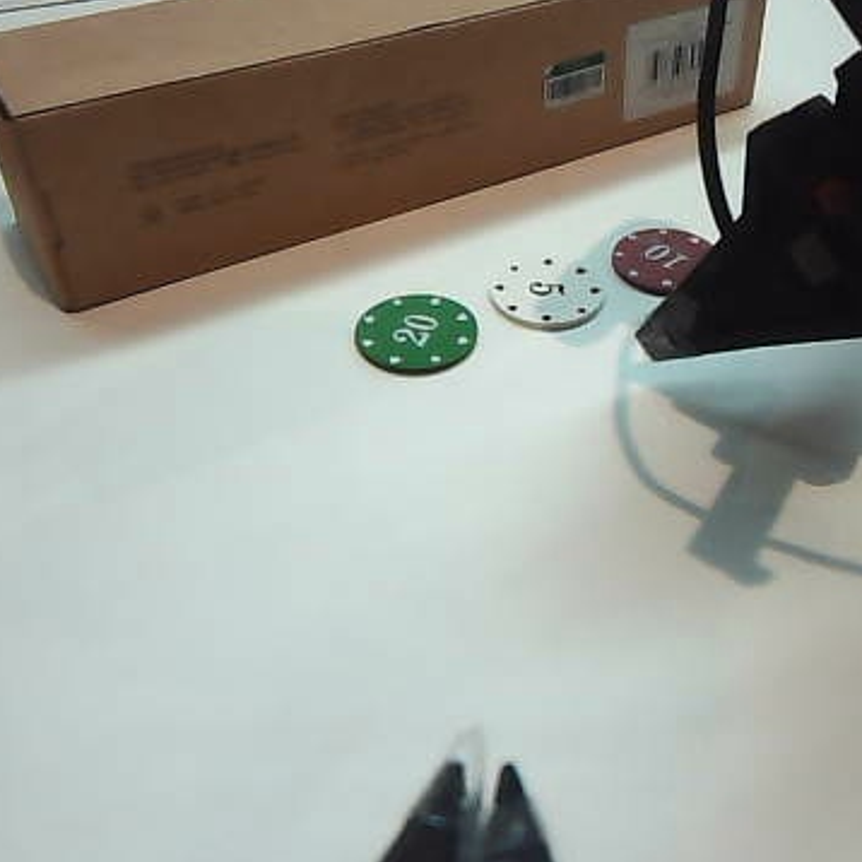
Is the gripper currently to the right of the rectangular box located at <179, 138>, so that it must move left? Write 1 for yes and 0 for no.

1

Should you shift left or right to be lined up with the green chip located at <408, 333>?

left

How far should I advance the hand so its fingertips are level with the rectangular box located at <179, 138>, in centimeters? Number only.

26.4

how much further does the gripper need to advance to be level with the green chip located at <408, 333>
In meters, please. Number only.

0.241

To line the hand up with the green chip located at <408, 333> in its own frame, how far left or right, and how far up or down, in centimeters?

left by 4.8, down by 7.7

